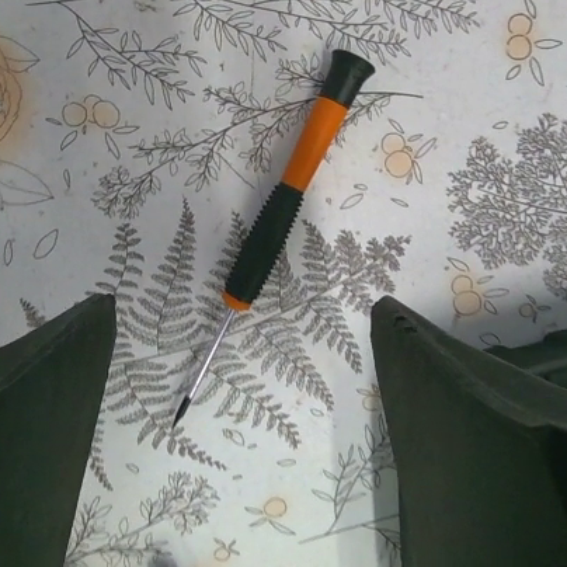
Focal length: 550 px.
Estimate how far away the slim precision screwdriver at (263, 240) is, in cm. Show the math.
True size ≈ 14.4 cm
Edge pixels: (172, 423), (356, 55)
Size in the image = √((356 − 172)² + (423 − 55)²) = 411 px
Depth = focal length × true size / size in the image = 550 × 14.4 / 411 = 19.3 cm
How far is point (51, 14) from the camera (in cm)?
18.0
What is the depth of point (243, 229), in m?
0.195
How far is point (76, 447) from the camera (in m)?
0.112
